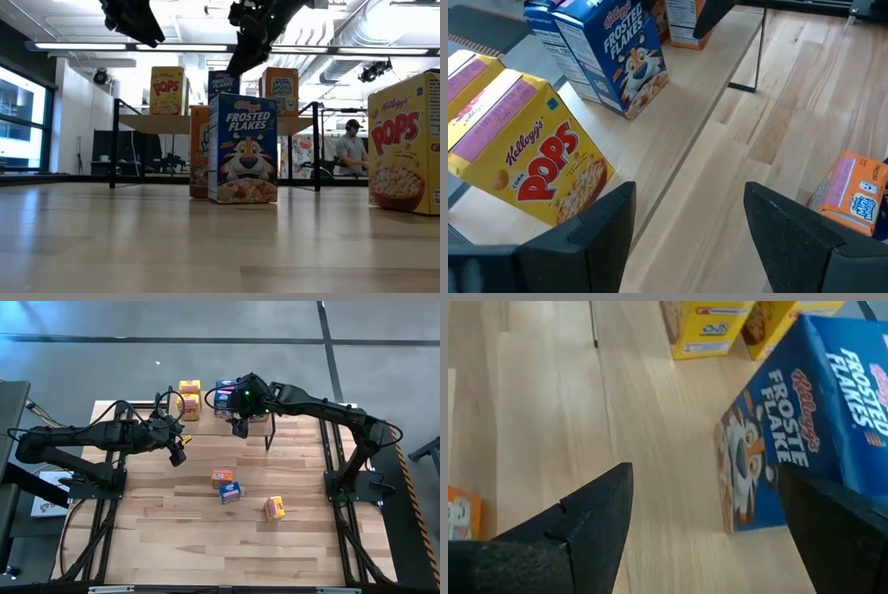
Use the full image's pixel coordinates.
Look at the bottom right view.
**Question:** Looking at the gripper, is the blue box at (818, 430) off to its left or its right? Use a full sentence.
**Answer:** Measured against the claw, the blue box at (818, 430) lies right.

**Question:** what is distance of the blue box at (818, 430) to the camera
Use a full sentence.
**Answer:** From where the picture was taken, the blue box at (818, 430) is about 4.1 inches away.

